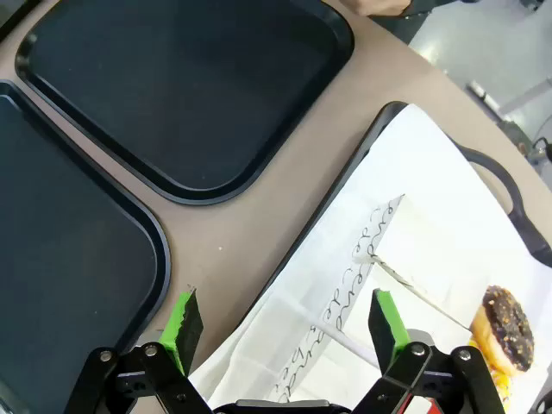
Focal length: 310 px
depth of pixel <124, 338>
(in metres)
0.231 m
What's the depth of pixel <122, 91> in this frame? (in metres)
0.258 m
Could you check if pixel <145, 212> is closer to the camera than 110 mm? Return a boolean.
false
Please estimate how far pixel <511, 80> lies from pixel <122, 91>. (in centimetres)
194.1 cm
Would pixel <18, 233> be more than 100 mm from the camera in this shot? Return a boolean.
true
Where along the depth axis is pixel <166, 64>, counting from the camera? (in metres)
0.268 m
